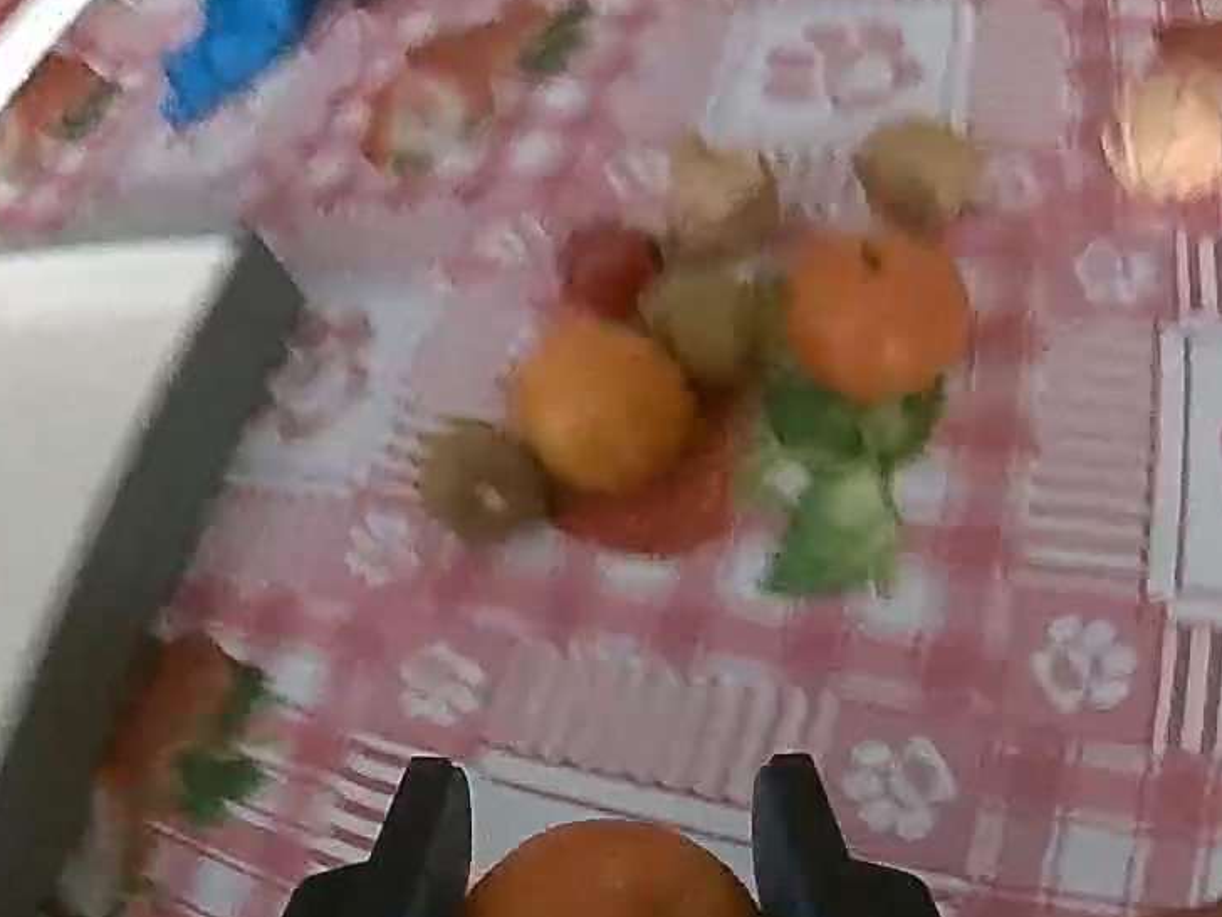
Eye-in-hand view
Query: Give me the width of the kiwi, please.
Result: 2.9 cm
